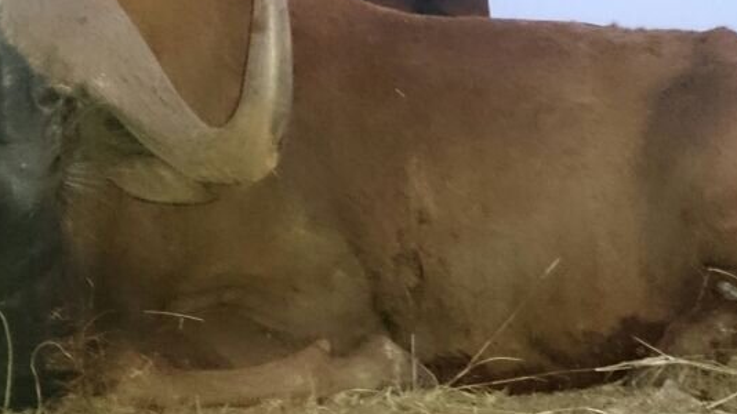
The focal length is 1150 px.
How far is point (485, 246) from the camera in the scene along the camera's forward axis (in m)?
3.49

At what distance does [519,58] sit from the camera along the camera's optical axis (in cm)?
364

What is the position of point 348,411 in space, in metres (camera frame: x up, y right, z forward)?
(-0.52, -0.05, 3.00)

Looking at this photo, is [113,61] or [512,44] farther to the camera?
[512,44]

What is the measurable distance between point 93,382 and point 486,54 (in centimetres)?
156

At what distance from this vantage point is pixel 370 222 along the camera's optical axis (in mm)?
3449

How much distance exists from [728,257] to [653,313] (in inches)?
11.2

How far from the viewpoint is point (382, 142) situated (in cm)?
349

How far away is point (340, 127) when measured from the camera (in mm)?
3474

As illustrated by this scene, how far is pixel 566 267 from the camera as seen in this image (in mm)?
3502

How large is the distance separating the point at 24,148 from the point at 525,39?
5.66ft

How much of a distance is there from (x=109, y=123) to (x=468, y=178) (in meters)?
1.13

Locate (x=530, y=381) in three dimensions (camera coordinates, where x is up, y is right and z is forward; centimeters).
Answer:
(-52, 49, 347)

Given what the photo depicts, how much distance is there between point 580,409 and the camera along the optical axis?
3041 millimetres

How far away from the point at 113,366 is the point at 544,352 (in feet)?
4.17

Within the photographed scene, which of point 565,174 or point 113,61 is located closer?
point 113,61

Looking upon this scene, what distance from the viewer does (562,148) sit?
3.53 metres

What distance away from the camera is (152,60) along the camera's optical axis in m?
2.92

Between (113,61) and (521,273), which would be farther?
(521,273)

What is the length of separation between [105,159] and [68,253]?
27cm

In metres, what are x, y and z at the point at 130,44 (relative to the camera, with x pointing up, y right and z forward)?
(0.41, -0.59, 2.86)
